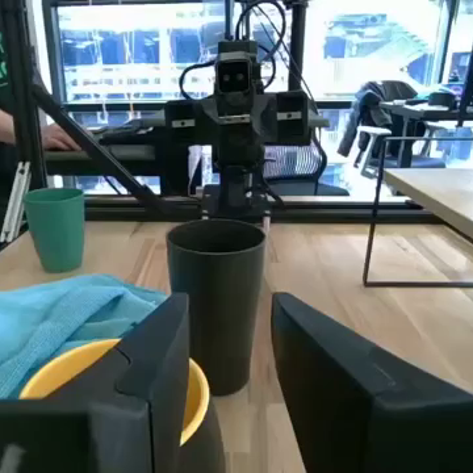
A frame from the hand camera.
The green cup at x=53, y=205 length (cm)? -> 11.6
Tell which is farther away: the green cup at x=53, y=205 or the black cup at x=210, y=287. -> green cup
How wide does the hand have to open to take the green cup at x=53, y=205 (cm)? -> 6.9
